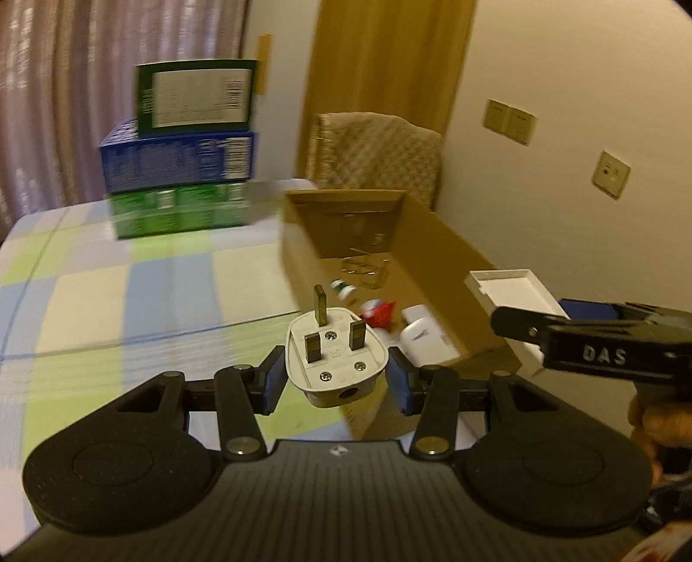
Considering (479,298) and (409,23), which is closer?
(479,298)

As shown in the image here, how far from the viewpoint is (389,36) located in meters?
0.672

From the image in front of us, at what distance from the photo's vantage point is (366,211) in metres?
0.528

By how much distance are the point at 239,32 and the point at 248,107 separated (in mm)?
1040

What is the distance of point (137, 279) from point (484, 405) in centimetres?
50.5

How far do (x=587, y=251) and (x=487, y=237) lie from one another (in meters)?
0.334

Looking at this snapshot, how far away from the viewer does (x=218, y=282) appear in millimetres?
472

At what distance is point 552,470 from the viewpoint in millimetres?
44

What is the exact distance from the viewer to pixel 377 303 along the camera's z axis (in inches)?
16.54

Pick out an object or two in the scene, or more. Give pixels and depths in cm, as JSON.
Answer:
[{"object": "white adapter", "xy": [421, 333], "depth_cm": 36.0}, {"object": "checked tablecloth", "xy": [130, 294], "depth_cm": 41.3}, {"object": "white three-pin plug", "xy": [335, 359], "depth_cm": 14.2}, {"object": "open cardboard box", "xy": [450, 247], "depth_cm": 44.8}]

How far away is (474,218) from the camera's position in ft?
3.089

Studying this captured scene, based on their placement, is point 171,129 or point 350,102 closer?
point 171,129

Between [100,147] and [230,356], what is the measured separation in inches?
15.73

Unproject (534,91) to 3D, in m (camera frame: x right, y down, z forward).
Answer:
(0.526, -0.494, 0.647)

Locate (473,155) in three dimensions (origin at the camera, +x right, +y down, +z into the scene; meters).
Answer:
(0.414, -0.368, 0.890)

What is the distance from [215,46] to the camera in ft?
3.682

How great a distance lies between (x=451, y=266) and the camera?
1.488ft

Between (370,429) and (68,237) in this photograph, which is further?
(68,237)
